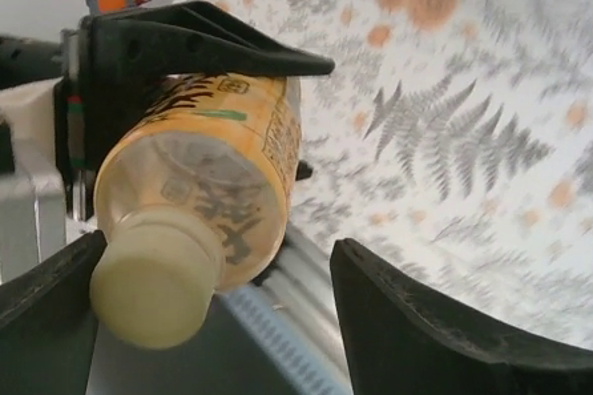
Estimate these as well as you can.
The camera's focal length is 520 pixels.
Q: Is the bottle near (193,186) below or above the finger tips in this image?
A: In the image, the bottle near (193,186) is above the finger tips.
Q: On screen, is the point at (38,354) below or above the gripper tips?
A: In the photo, the point at (38,354) is below the gripper tips.
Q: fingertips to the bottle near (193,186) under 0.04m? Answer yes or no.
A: Yes.
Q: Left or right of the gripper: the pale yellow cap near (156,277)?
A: Easy: left.
